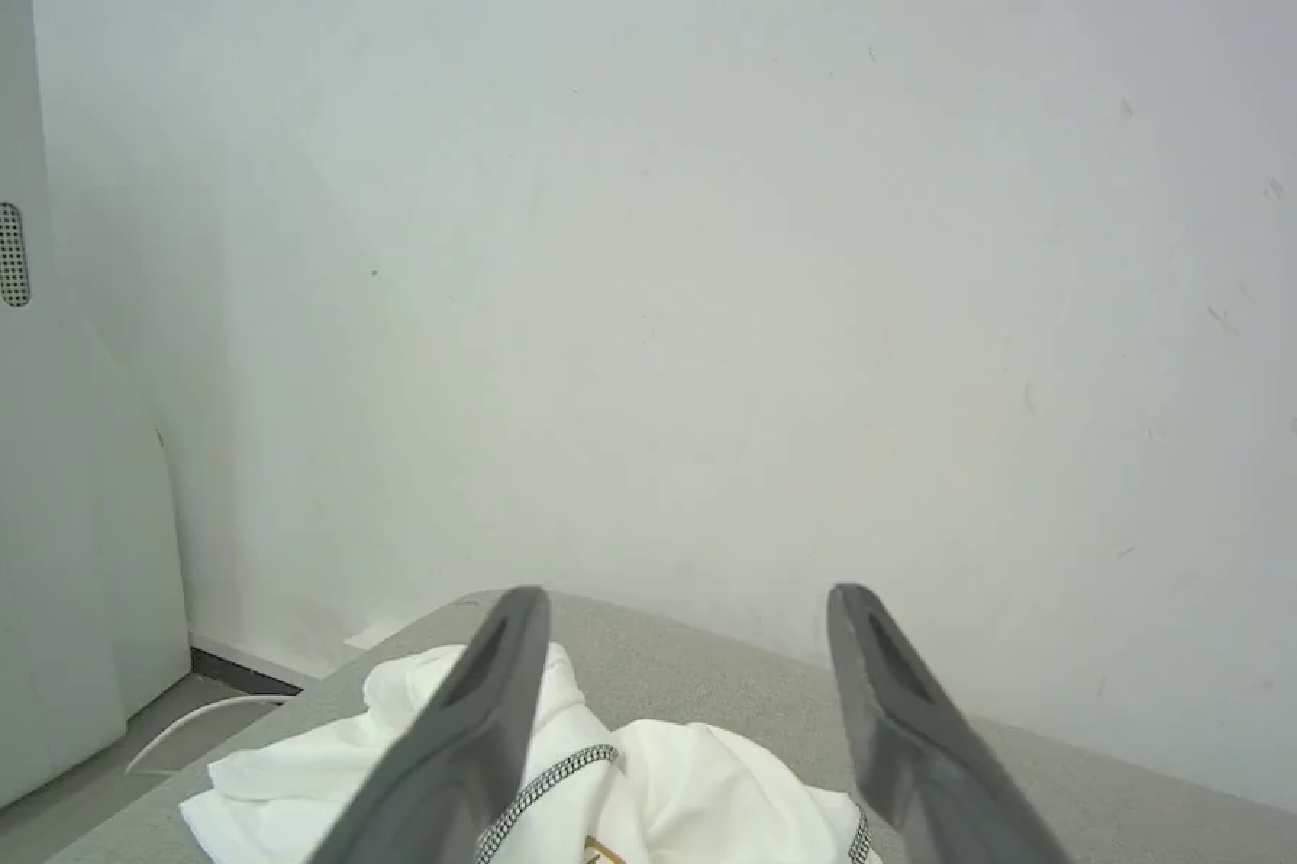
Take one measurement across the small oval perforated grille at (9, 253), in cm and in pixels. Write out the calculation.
Real size ≈ 9.1 cm
Opposite edges: (3, 202), (17, 307)
Apparent size = √((17 − 3)² + (307 − 202)²) = 106 px
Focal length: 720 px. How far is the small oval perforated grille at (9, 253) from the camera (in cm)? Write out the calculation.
Depth = focal length × real size ÷ apparent size = 720 × 9.1 ÷ 106 = 61.8 cm
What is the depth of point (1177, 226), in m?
0.522
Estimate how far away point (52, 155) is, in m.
0.807
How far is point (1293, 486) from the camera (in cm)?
54.9
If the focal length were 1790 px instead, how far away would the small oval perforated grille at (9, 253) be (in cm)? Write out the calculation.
Depth = focal length × real size ÷ apparent size = 1790 × 9.1 ÷ 106 = 153.7 cm
